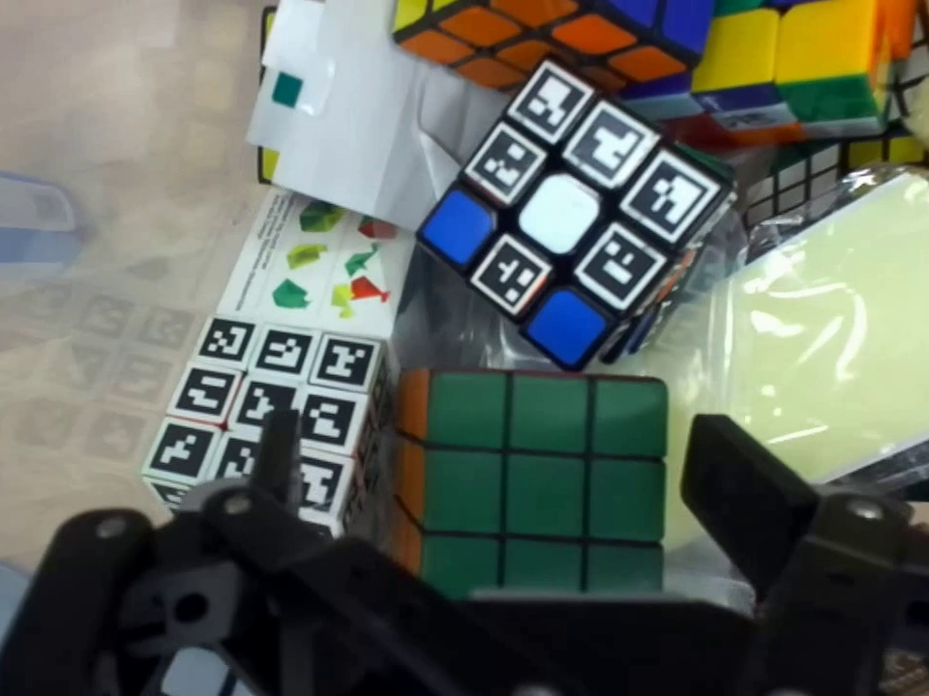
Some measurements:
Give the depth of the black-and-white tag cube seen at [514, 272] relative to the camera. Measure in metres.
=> 0.172
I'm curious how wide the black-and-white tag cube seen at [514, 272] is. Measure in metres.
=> 0.016
